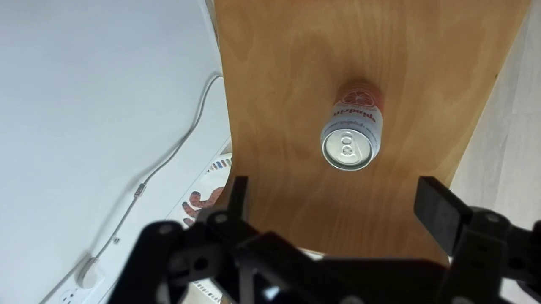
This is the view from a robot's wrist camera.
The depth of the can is 33.0 centimeters.
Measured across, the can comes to 5.8 centimeters.
